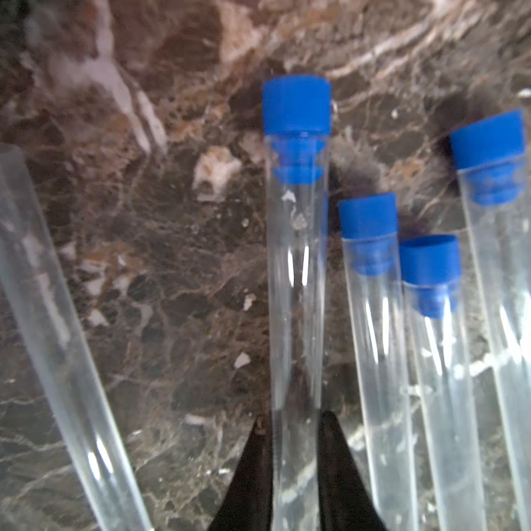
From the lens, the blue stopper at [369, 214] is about 8.1 centimeters away.
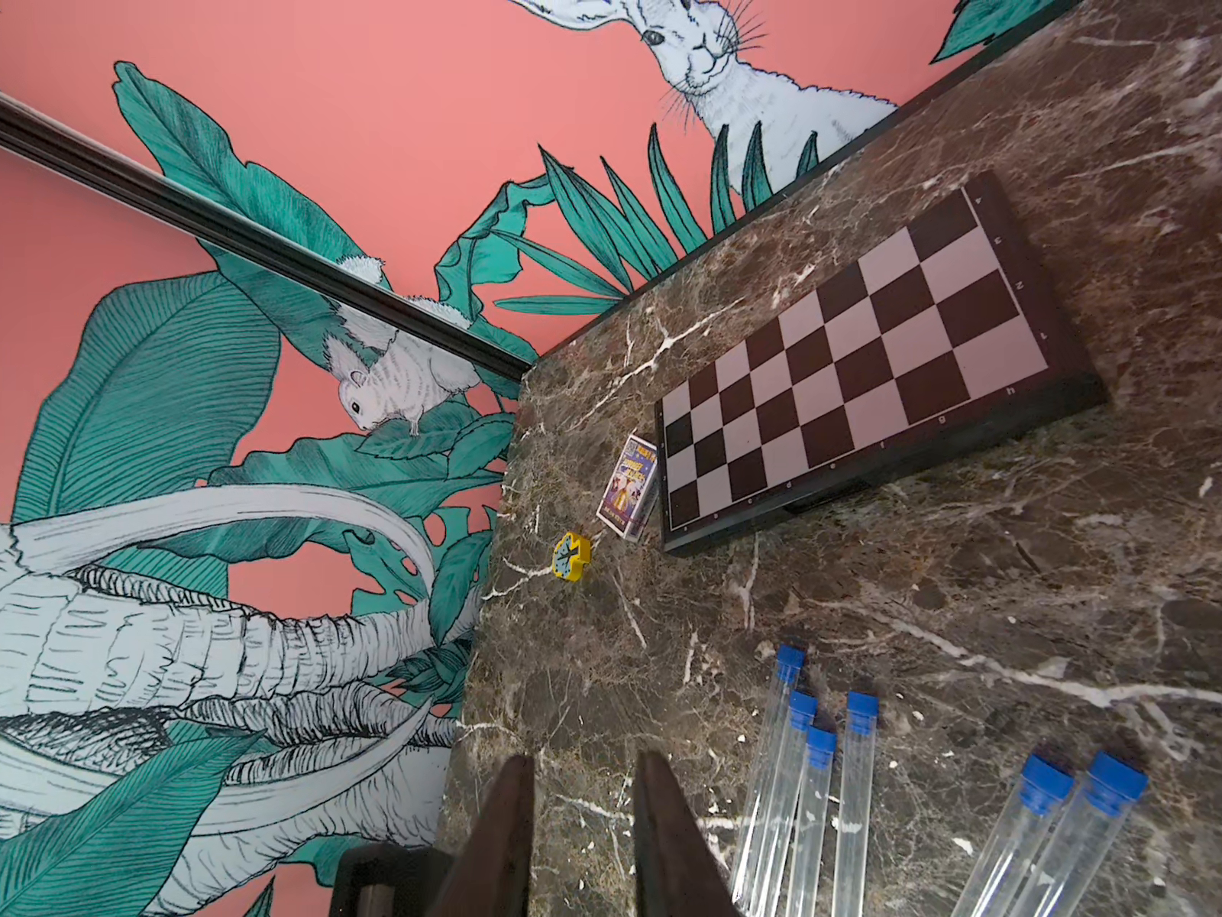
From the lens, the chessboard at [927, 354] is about 29.8 centimeters away.
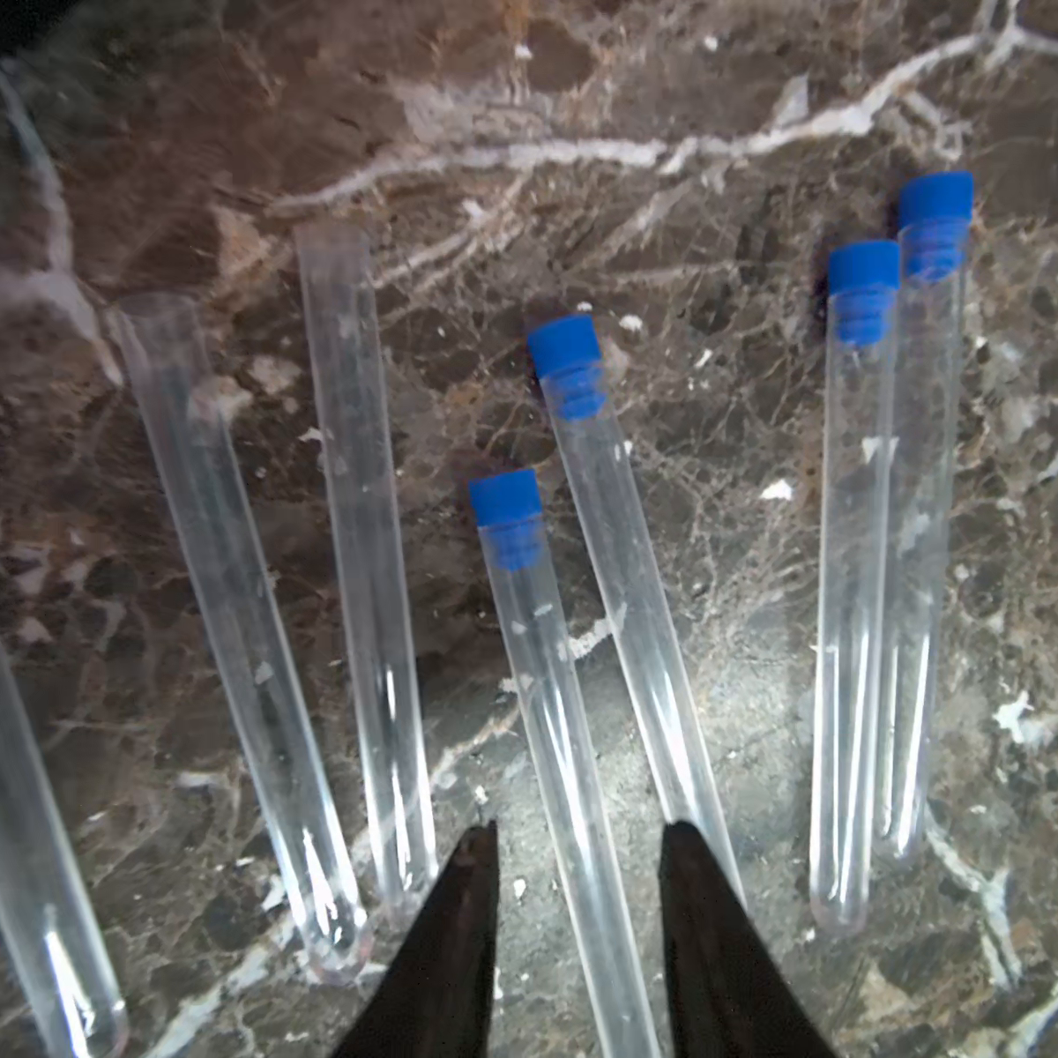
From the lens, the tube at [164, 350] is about 13.5 centimeters away.
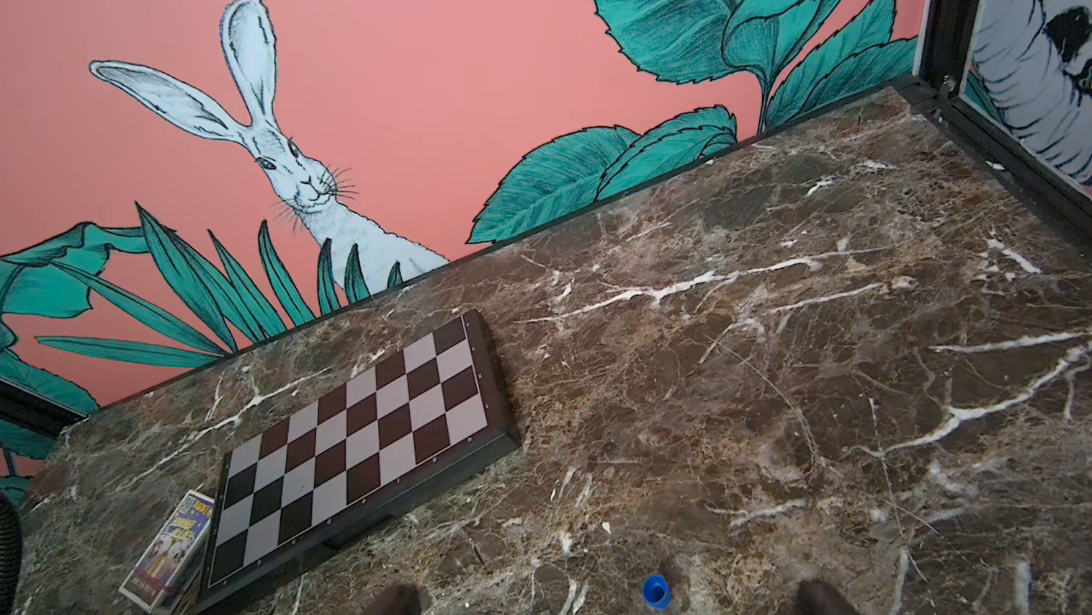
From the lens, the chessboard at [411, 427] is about 40.8 centimeters away.
